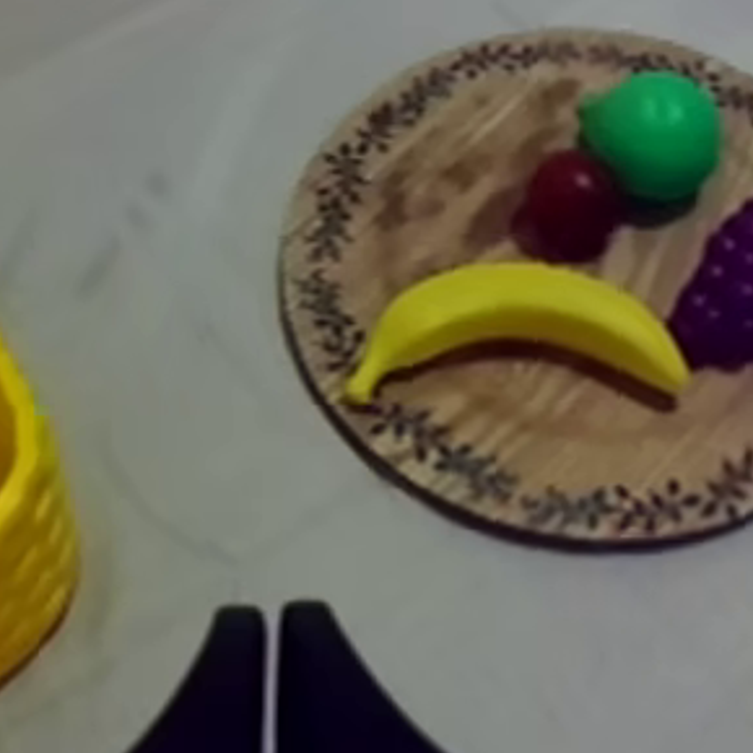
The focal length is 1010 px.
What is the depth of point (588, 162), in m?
0.452
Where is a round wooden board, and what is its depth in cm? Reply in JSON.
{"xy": [523, 442], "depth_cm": 43.5}
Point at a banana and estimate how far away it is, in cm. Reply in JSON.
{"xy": [497, 302], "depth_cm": 43.8}
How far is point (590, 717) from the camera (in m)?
0.375
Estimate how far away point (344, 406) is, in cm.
46.1
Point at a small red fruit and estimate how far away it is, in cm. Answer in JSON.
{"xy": [569, 214], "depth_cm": 45.4}
